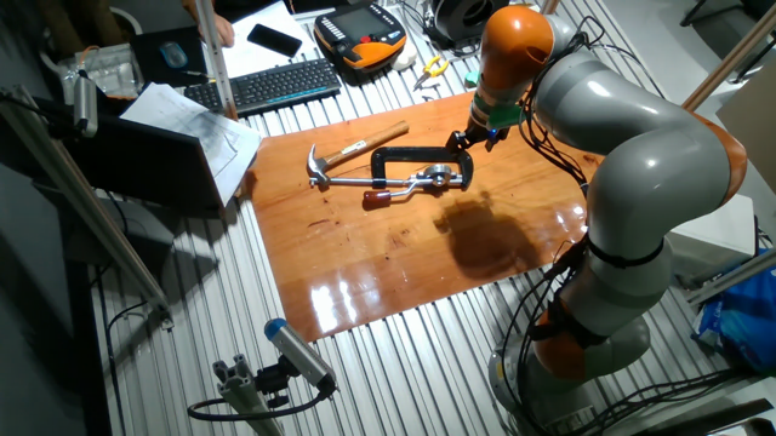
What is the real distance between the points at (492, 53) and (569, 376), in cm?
58.8
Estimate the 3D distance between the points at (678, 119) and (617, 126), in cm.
8.1
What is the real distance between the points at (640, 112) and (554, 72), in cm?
14.8
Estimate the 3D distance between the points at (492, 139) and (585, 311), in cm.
51.0
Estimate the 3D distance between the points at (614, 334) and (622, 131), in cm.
33.2
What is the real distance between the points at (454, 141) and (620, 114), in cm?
48.2
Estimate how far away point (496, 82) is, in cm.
104.3
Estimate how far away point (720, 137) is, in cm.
73.4
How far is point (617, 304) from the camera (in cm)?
86.3
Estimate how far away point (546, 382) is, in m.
0.999
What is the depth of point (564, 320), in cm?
93.5
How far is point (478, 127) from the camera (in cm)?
120.0
